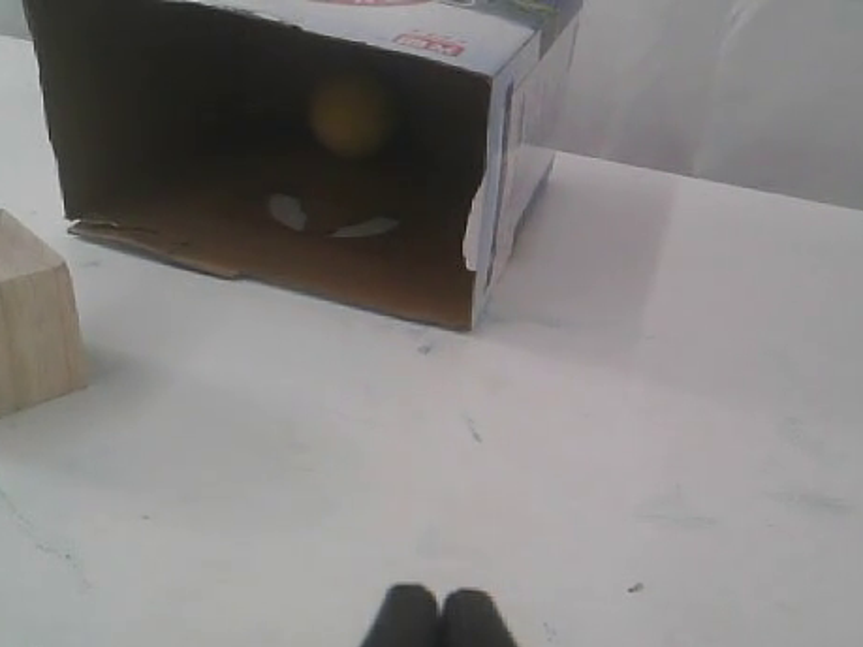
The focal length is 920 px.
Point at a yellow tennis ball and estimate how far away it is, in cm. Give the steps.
Location: (352, 113)
Edge pixels: (352, 74), (352, 158)
Size in pixels = 158 - 74 = 84 px
Physical size ~ 5.6 cm
Distance from the camera = focal length * physical size / size in pixels = 920 * 5.6 / 84 = 61.3 cm
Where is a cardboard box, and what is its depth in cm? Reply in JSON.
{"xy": [192, 164], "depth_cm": 60.9}
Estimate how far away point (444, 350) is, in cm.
46.9
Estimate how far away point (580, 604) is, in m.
0.336
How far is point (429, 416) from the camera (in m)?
0.421
